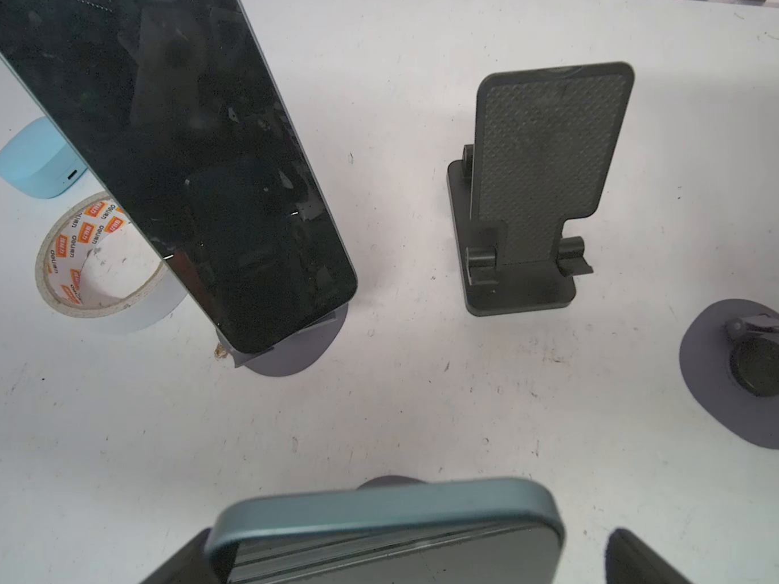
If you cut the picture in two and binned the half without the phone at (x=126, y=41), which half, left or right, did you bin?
Right
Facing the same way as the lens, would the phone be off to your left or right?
Left
